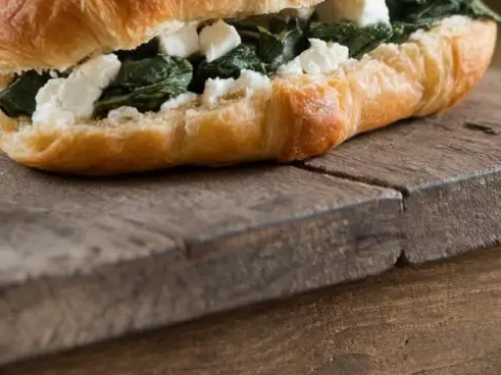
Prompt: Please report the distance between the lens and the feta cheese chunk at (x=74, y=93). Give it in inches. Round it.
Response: 25 in from the camera.

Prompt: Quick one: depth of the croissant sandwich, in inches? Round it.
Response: Its depth is about 26 in.

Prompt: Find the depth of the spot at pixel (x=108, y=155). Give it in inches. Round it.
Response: The camera is 25 in from the spot at pixel (x=108, y=155).

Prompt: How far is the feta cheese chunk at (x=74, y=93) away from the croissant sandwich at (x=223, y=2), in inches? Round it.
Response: About 2 in, straight-line.

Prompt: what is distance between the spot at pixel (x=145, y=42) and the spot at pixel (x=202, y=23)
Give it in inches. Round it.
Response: The distance is about 1 in.

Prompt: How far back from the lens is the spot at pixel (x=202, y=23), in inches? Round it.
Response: Around 26 in.

